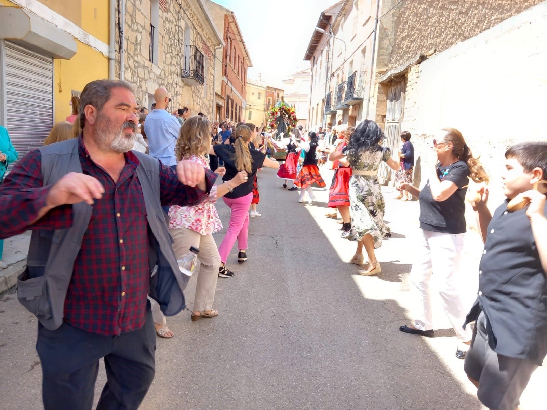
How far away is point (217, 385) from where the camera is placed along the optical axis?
2.90 m

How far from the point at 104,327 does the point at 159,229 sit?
47 centimetres

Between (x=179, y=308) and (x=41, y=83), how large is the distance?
657cm

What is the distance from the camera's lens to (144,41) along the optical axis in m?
11.6

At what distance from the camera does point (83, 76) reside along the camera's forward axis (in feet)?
27.8

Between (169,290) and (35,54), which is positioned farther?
(35,54)

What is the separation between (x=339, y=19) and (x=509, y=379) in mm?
26341

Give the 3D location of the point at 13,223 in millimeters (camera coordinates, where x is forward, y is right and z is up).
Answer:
(1485, -902, -63)

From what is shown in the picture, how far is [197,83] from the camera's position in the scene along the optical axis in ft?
58.8

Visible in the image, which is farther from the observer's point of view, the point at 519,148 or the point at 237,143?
the point at 237,143

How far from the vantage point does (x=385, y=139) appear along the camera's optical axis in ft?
49.2

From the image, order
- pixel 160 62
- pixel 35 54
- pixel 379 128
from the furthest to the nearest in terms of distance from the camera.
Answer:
1. pixel 160 62
2. pixel 35 54
3. pixel 379 128

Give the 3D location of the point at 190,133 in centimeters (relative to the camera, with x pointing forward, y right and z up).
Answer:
(364, -70, 61)

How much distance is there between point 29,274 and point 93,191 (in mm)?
551

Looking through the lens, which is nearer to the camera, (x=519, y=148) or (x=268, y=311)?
(x=519, y=148)

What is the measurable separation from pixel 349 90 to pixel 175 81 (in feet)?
26.7

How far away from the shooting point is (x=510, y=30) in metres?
6.72

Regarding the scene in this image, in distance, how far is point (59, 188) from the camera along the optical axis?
145 cm

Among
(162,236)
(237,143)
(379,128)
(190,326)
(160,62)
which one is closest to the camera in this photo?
(162,236)

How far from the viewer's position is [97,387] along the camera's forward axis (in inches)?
111

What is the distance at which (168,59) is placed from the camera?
14.2 metres

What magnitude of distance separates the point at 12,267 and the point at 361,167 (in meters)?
4.12

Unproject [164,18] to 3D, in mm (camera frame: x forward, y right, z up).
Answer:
(13141, -3350, 5730)
